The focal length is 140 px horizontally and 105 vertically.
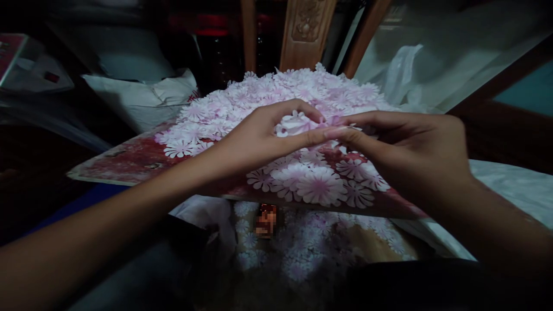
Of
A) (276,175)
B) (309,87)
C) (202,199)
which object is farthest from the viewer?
(202,199)

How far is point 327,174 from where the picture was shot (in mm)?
199

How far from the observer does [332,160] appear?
0.880 feet

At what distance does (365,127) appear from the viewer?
14.1 centimetres

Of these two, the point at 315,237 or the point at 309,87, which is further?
the point at 315,237

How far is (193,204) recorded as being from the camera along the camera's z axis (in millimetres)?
590

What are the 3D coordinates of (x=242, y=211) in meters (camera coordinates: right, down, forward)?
(-0.122, 0.332, 0.599)

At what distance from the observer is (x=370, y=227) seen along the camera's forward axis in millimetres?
576

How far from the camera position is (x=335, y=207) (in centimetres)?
18.8

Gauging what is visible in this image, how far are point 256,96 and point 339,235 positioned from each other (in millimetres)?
751

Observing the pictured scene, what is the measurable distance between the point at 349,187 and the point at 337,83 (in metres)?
0.40

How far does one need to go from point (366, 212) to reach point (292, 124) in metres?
0.19

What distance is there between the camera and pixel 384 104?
40.4 centimetres

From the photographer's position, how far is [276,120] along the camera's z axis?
0.13 metres

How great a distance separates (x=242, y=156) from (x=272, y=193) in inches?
4.57

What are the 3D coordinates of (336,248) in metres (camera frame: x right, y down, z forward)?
(0.246, 0.462, 0.504)

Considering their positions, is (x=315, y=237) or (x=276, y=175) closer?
(x=276, y=175)

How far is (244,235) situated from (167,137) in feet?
1.76

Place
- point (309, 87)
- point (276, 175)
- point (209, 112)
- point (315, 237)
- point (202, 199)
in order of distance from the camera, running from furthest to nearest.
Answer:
point (202, 199) > point (315, 237) > point (309, 87) > point (209, 112) > point (276, 175)

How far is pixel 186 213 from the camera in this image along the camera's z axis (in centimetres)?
56.4

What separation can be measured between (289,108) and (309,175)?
0.12 meters

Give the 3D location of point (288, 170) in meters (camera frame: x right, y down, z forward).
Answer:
(0.029, 0.032, 0.210)
